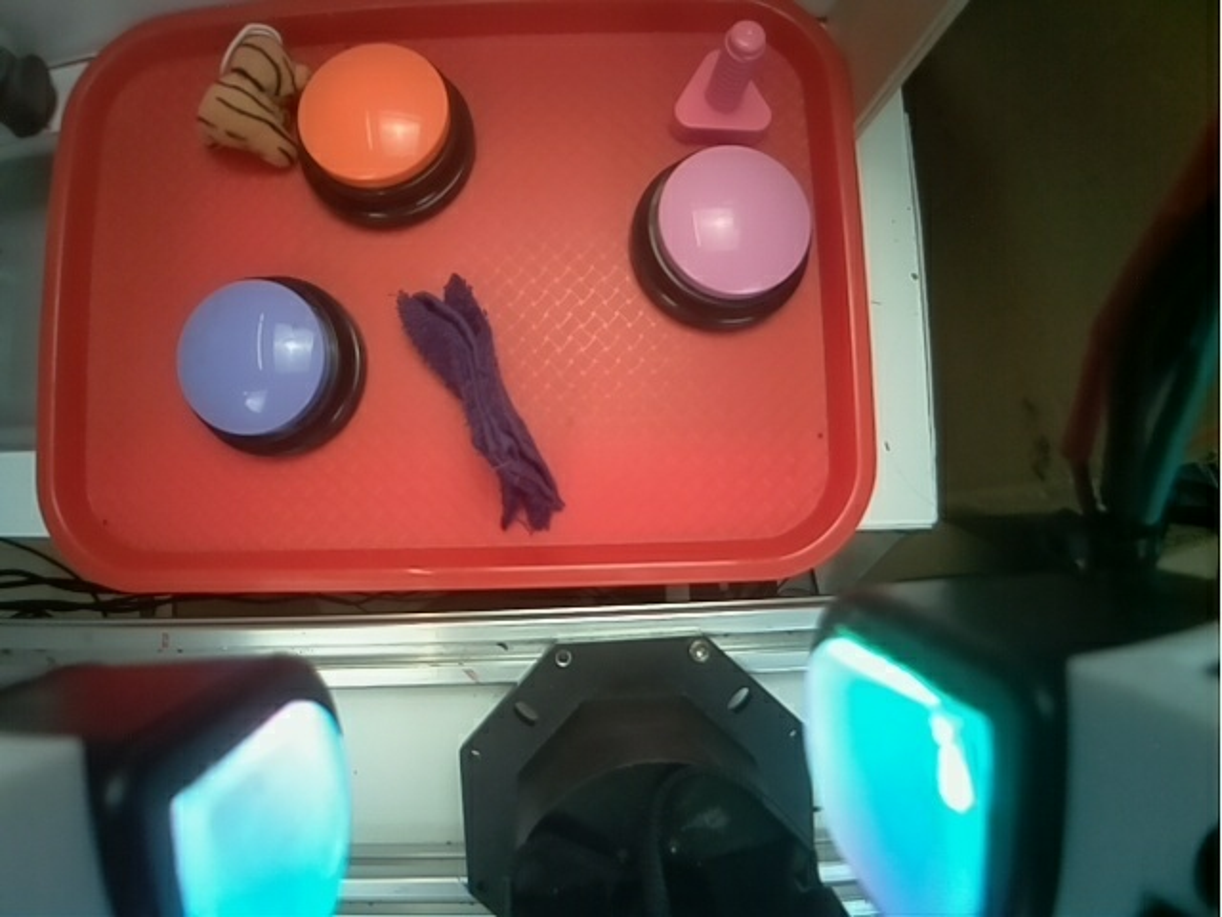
Operator: In the real world, how wide is the purple button seen at column 270, row 362? Answer in a sentence.
Robot: The purple button seen at column 270, row 362 measures 0.068 m across.
Operator: In the real world, how wide is the pink button seen at column 724, row 230? Answer in a sentence.
Robot: The pink button seen at column 724, row 230 measures 0.068 m across.
Operator: What depth does the camera see the purple button seen at column 270, row 362 at? Answer in a sentence.
Robot: Seen from the camera, the purple button seen at column 270, row 362 lies at a depth of 0.263 m.
Operator: Tell me how far into the scene the red tray seen at column 841, row 287 sits, measured from the camera. Answer in a sentence.
Robot: The depth of the red tray seen at column 841, row 287 is 0.291 m.
